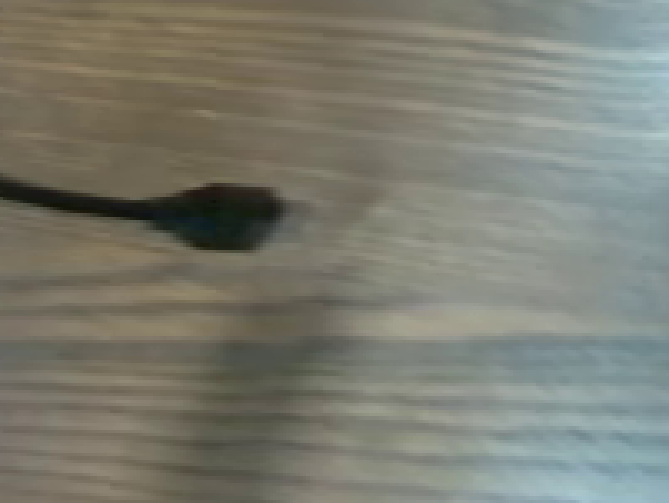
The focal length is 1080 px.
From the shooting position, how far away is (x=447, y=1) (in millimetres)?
289

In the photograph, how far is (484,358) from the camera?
0.304m

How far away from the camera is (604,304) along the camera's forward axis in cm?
28.5

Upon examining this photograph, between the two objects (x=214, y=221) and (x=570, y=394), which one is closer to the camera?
(x=570, y=394)

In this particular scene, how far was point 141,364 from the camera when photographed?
35.9 cm

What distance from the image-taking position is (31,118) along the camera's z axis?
0.361 meters

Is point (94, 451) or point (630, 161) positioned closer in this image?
point (630, 161)

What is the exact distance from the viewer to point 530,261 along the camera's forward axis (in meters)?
0.292

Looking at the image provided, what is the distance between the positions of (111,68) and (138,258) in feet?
0.199

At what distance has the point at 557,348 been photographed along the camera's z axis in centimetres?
29.3

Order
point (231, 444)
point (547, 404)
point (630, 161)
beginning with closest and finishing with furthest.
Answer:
point (630, 161), point (547, 404), point (231, 444)

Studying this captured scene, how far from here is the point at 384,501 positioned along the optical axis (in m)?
0.327

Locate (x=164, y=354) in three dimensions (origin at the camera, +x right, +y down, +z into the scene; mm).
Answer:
(-53, 32, 354)

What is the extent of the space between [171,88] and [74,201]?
54mm

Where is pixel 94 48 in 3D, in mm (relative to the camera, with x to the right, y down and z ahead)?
(-75, -65, 345)

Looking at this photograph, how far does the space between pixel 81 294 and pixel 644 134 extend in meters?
0.192

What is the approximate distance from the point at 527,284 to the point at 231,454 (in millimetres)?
114

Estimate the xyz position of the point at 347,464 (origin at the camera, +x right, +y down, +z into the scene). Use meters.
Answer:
(0.005, 0.063, 0.330)

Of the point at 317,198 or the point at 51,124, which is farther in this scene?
the point at 51,124

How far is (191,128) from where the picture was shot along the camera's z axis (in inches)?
13.15

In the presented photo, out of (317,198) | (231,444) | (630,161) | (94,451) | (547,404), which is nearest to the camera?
(630,161)

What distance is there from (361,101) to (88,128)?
97 millimetres
